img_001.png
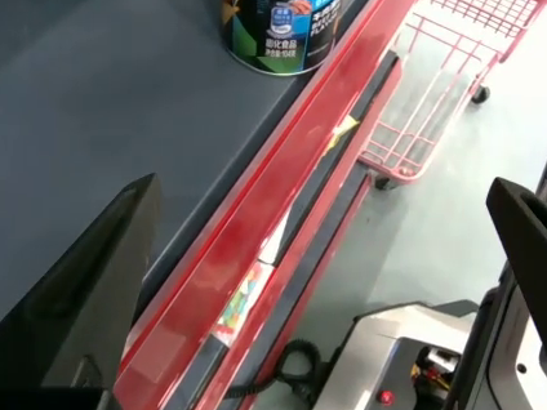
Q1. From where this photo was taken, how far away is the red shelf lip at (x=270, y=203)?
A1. 231 millimeters

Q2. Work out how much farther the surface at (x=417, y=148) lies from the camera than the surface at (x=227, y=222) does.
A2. 1193 millimeters

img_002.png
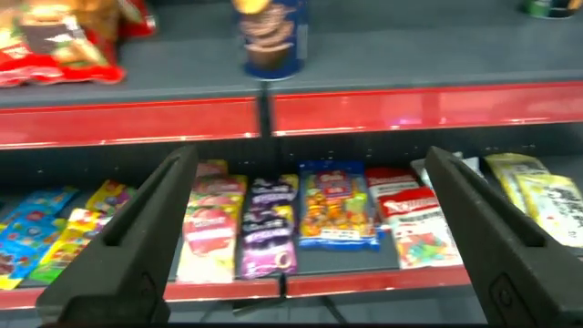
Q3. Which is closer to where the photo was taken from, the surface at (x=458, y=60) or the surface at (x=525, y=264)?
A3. the surface at (x=525, y=264)

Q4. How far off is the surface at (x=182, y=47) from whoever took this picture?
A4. 377 millimeters

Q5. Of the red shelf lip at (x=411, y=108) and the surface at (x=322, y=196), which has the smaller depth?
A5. the red shelf lip at (x=411, y=108)

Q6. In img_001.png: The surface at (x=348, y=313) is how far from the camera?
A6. 1191 millimeters

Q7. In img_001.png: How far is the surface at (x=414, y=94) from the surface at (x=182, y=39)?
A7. 1391 millimeters

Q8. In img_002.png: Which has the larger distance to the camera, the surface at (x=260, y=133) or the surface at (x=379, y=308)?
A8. the surface at (x=379, y=308)

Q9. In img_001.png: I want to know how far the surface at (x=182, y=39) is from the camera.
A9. 262 millimeters

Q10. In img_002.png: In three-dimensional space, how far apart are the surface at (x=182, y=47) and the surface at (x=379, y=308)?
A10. 903 millimeters

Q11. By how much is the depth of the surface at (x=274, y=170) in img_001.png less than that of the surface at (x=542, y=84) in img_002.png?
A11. 64 millimeters

